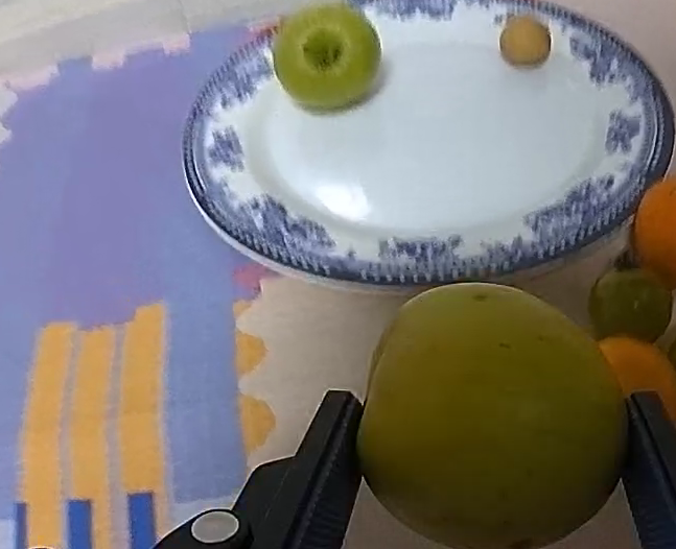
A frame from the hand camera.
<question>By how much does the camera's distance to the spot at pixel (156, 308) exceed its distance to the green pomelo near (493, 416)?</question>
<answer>15.2 cm</answer>
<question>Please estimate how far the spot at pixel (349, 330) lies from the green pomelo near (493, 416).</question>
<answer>13.3 cm</answer>
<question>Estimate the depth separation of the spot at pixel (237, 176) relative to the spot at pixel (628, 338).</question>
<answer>9.4 cm</answer>
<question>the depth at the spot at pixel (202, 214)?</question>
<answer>26.8 cm</answer>
